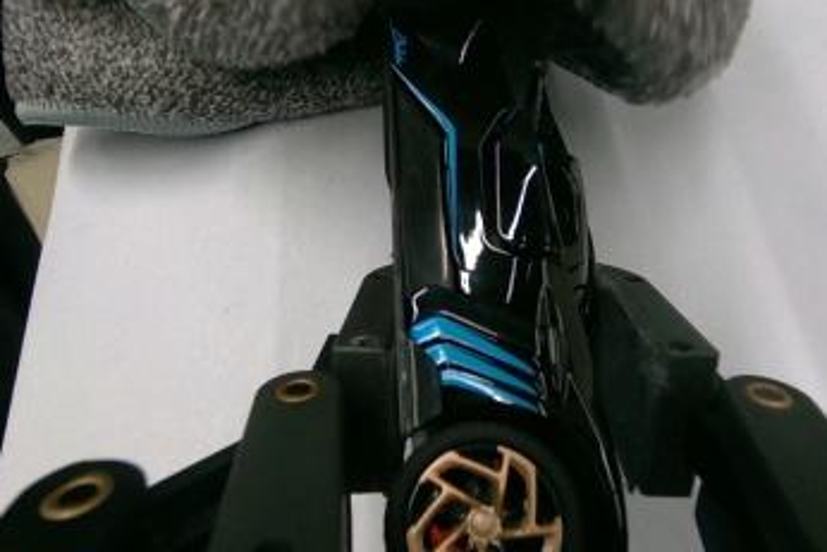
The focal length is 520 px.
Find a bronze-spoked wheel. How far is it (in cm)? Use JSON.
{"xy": [481, 495], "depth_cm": 6.3}
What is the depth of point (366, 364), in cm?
7.0
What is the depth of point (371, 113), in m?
0.161
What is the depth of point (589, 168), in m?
0.152
